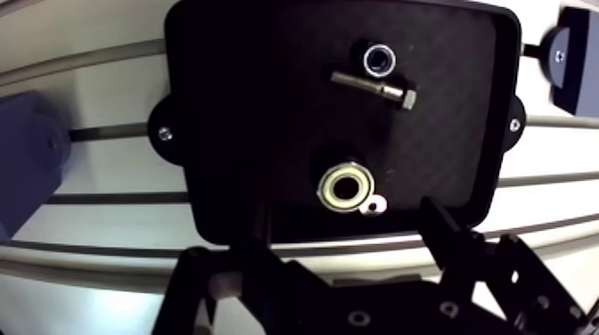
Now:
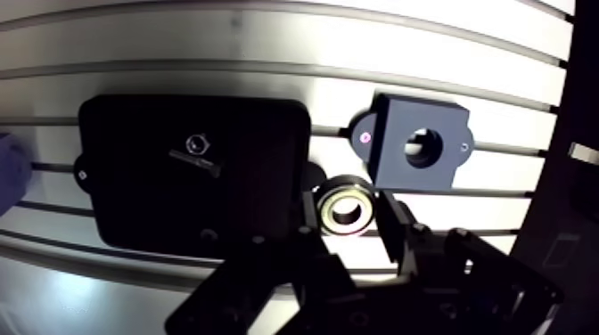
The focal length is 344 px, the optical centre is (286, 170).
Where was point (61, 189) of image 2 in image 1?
[125, 166]
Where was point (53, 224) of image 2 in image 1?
[111, 223]
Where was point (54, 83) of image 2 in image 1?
out of view
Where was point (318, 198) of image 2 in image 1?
moved
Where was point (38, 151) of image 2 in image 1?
[82, 111]
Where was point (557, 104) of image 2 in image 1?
out of view
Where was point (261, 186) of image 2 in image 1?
[456, 123]
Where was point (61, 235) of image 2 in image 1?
[125, 239]
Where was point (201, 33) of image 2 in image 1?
out of view
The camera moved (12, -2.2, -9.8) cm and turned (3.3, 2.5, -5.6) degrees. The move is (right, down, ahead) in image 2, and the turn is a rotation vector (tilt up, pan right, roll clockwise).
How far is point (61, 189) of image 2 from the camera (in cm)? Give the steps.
Same point in image 1: (125, 166)
Lens distortion: too large to triangulate
Depth by eye: about 30.4 cm
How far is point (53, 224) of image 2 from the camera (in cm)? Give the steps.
Same point in image 1: (111, 223)
Lens distortion: too large to triangulate
Depth by eye: about 32.1 cm
